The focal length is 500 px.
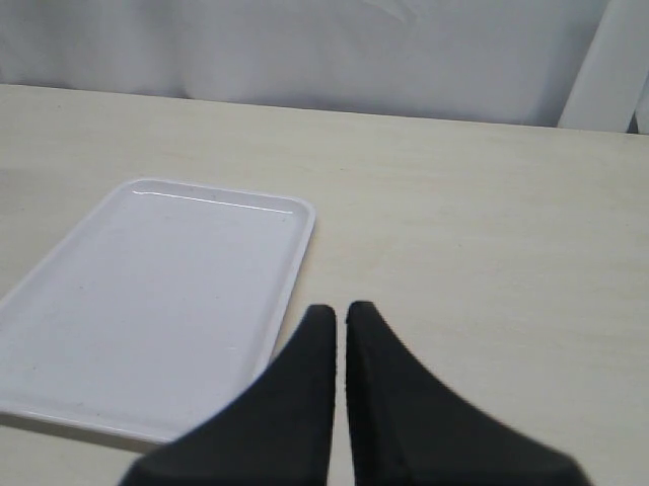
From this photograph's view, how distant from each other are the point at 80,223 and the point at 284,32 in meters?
0.343

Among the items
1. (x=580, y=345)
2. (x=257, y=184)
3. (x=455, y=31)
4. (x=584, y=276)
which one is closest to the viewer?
(x=580, y=345)

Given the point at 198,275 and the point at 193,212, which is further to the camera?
the point at 193,212

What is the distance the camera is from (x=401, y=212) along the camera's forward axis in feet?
1.586

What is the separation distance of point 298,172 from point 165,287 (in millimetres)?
202

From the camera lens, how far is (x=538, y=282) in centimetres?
41.0

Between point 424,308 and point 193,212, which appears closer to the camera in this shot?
point 424,308

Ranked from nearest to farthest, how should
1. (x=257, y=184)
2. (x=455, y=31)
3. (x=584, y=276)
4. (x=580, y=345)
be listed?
(x=580, y=345), (x=584, y=276), (x=257, y=184), (x=455, y=31)

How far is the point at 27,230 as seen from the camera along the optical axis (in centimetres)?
44.2

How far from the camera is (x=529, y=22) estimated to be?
584 mm

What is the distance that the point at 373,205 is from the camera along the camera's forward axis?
493 millimetres

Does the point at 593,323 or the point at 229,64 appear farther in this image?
the point at 229,64

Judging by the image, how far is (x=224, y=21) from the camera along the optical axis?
629mm

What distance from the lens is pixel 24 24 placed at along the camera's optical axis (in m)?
0.662

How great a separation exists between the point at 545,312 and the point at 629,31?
14.60 inches

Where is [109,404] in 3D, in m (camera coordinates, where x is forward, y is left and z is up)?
(0.313, 0.133, -0.113)

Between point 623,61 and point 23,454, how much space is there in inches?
26.40

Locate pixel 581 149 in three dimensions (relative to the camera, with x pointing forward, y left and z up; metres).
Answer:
(0.608, -0.311, 0.089)

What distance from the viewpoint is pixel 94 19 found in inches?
25.48

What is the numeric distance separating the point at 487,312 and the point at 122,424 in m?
0.262

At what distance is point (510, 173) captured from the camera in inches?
21.83

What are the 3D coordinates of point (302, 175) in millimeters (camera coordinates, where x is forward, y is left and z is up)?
(533, 22, 51)

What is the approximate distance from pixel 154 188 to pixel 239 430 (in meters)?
0.467
